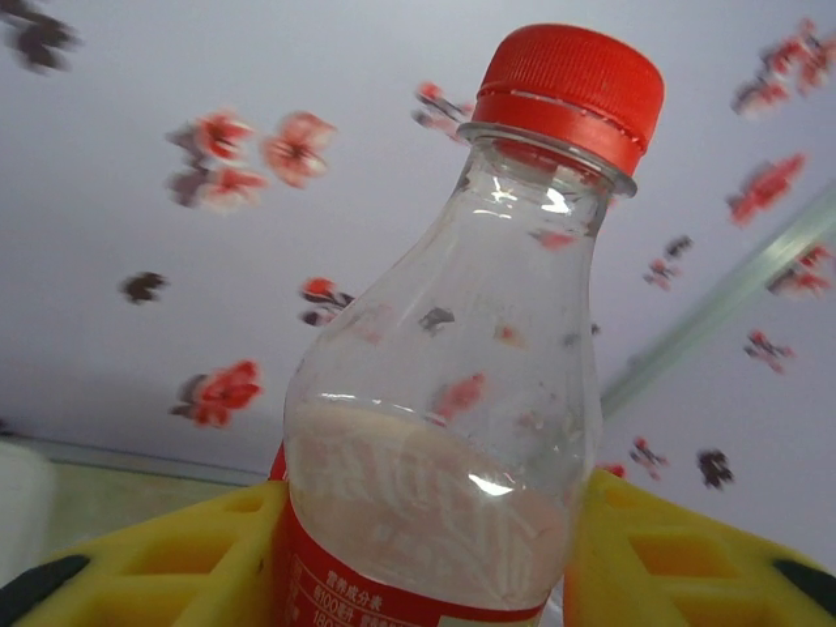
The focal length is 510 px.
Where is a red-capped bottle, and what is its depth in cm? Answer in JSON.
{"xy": [442, 408], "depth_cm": 7.1}
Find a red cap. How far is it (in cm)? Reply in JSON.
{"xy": [608, 88], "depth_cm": 7.8}
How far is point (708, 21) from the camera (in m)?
0.524
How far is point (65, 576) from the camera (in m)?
0.058
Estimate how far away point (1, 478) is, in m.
0.413
